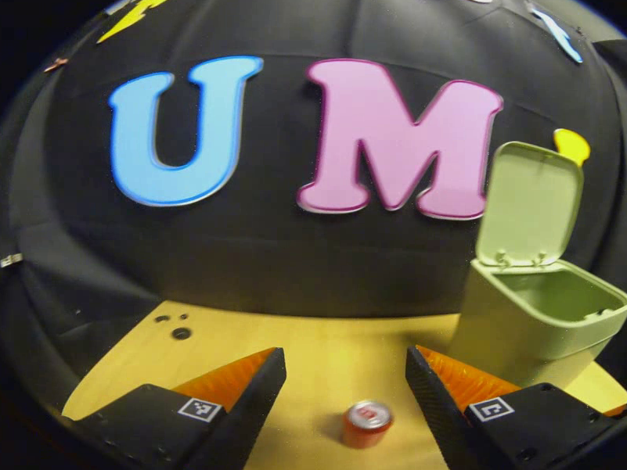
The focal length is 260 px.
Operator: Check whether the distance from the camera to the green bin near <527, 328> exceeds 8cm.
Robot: yes
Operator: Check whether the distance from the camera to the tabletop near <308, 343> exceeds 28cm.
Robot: yes
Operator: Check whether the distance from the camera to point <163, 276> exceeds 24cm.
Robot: yes
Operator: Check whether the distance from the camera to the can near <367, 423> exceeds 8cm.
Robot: yes
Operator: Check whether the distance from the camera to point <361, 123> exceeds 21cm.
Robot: yes
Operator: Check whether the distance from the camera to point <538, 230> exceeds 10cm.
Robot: yes
